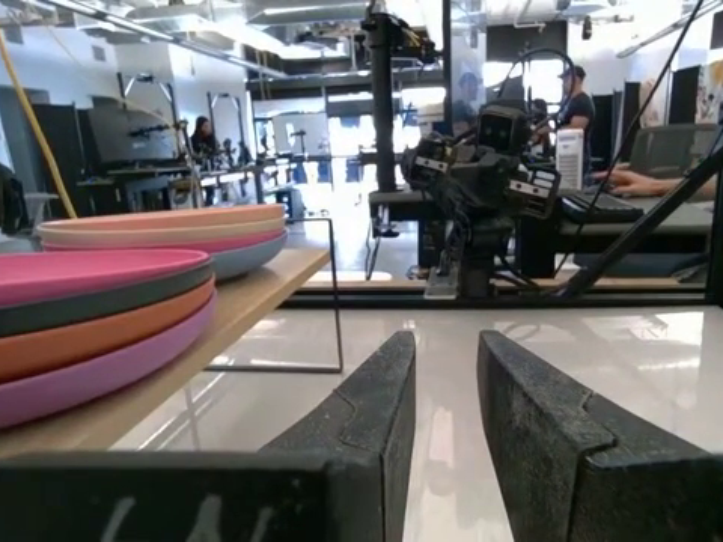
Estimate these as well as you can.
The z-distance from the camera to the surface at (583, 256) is 101.4 centimetres.
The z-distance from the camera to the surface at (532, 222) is 100.3 centimetres.
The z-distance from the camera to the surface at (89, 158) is 361.1 centimetres.
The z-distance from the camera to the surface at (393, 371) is 8.3 centimetres.
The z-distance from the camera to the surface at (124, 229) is 36.8 centimetres.
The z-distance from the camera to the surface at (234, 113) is 494.5 centimetres.
